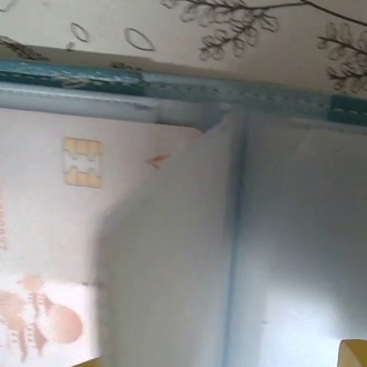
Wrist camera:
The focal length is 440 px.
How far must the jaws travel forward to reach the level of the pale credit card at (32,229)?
Approximately 24 mm.
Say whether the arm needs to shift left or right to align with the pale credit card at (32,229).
It's left for the pale credit card at (32,229).
